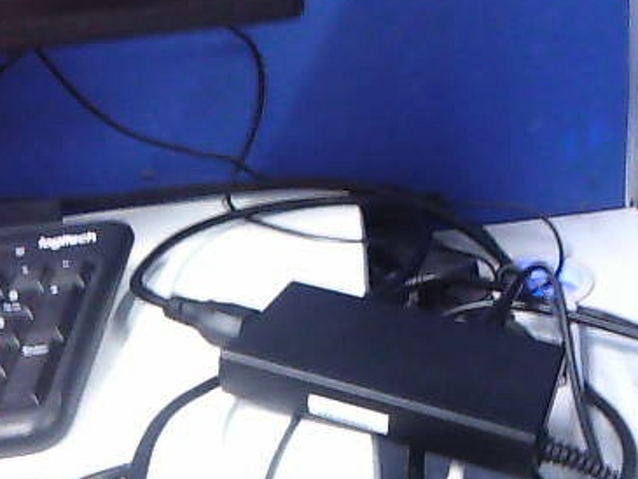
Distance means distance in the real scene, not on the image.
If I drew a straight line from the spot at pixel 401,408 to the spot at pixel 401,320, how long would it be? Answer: 2.1 inches
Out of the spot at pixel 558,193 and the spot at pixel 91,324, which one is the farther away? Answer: The spot at pixel 558,193
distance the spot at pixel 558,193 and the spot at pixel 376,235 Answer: 6.2 inches
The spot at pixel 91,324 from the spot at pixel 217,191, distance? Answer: 7.8 inches
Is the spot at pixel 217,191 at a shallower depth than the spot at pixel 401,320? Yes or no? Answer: No
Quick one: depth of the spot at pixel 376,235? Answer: 20.0 inches
